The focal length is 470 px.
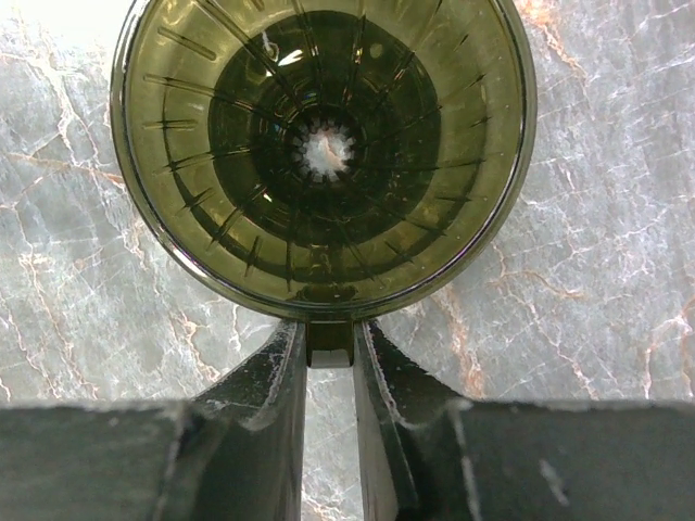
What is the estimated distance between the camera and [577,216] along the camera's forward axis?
210mm

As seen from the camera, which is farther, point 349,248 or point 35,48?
point 35,48

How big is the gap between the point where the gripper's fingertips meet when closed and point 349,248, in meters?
0.023

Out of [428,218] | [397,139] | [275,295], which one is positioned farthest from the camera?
[397,139]

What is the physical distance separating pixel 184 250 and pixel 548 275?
16.3 cm

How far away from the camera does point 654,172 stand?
20.9 centimetres

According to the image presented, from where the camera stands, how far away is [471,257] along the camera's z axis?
0.123 metres

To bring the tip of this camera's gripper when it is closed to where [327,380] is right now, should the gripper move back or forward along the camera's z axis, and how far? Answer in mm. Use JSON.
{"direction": "forward", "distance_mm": 63}

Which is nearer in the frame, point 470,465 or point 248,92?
point 470,465

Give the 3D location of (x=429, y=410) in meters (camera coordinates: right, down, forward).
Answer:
(0.012, 0.023, 0.071)

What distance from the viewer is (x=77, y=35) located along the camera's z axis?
18.5cm

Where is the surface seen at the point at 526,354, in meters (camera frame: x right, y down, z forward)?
(0.082, 0.043, 0.218)

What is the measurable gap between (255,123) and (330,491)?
17.0cm

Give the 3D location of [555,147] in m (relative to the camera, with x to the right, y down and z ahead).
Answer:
(0.090, -0.049, 0.204)

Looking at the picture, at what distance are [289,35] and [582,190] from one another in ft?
0.466

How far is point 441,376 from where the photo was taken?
21.6cm

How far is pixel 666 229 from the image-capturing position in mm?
213

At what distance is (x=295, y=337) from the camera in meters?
0.113

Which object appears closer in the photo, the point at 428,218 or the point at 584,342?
the point at 428,218

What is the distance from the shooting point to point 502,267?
0.691 feet

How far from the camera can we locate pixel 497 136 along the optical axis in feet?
0.416

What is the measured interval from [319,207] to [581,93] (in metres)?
0.126

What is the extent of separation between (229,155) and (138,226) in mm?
70

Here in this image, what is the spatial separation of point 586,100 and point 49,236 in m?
0.237

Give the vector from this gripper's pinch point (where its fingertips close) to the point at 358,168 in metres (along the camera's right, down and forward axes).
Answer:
(0.010, -0.053, 0.030)

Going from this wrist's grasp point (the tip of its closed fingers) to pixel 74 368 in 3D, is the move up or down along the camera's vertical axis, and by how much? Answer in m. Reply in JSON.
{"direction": "down", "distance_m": 0.030}

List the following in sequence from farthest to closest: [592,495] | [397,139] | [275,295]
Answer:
[397,139] > [275,295] > [592,495]
